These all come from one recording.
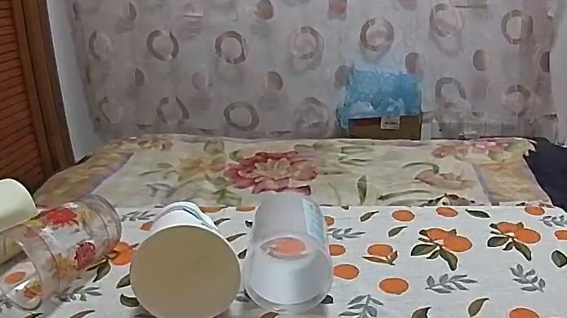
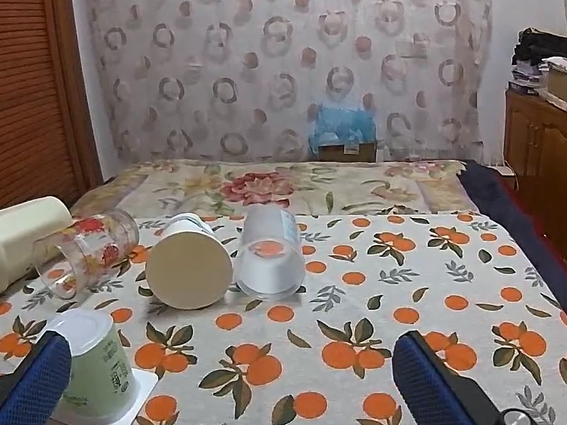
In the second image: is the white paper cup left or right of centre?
left

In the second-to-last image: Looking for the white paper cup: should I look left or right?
left

